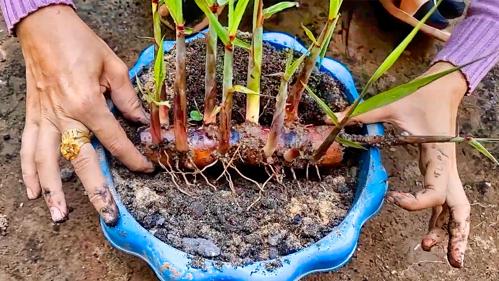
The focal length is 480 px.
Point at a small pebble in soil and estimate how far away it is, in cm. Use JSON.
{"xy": [200, 247], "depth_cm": 38.7}
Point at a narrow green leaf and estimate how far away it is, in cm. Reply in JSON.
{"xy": [402, 91], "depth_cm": 30.1}
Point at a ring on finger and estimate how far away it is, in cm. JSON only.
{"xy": [73, 142], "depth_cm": 38.8}
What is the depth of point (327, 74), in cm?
48.3
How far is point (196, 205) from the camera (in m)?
0.416
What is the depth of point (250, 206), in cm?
41.6
